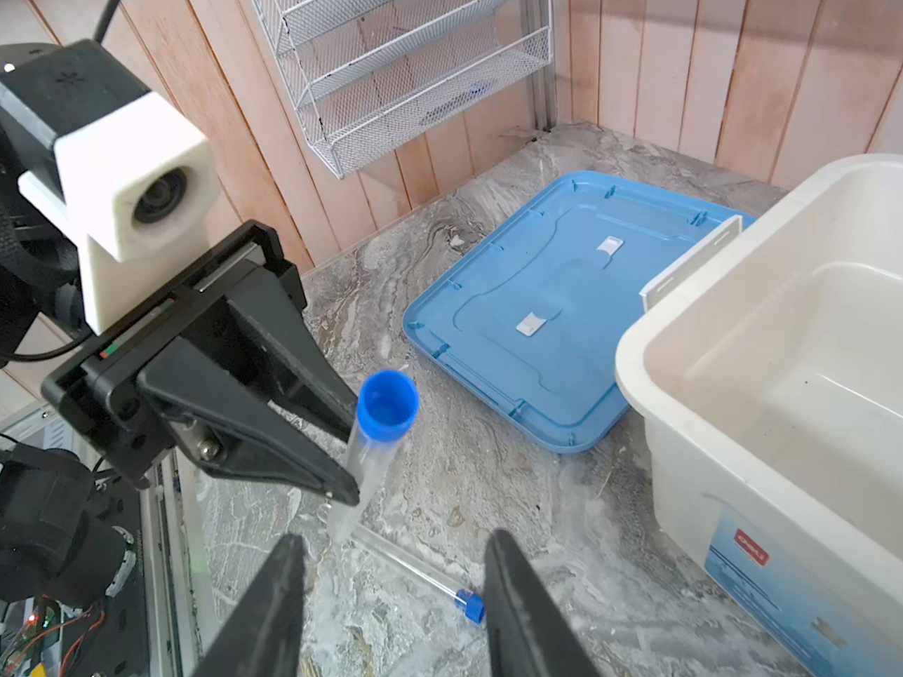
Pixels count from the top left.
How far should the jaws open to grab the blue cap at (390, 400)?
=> That'd be about 1.5 cm.
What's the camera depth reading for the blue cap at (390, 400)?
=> I'd estimate 12.2 cm.
